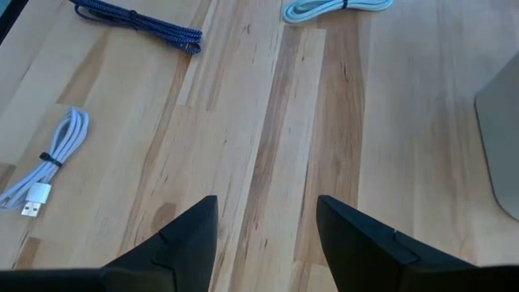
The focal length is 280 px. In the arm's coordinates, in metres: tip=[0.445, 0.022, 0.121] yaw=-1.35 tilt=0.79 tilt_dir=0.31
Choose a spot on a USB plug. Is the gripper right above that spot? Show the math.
USB plug: pixel (38, 193)
Going straight down, the gripper lands at: (272, 247)
Offset right in the picture ~ -0.200 m
Offset up in the picture ~ 0.044 m
Picture right, in the arm's axes = (cos(yaw), sin(yaw)) = (cos(-1.35), sin(-1.35)) = (0.219, -0.976)
Picture up, in the arm's axes = (-sin(yaw), cos(yaw)) = (0.976, 0.219)
Move = offset right * picture right + offset up * picture up = -0.200 * (0.219, -0.976) + 0.044 * (0.976, 0.219) = (-0.001, 0.205) m
Target = tip + move = (0.445, 0.022) + (-0.001, 0.205) = (0.444, 0.227) m
Distance to move = sqrt((-0.001)**2 + 0.205**2) = 0.205 m
Lined up (within 0.02 m)? 0.205 >= 0.02, so no
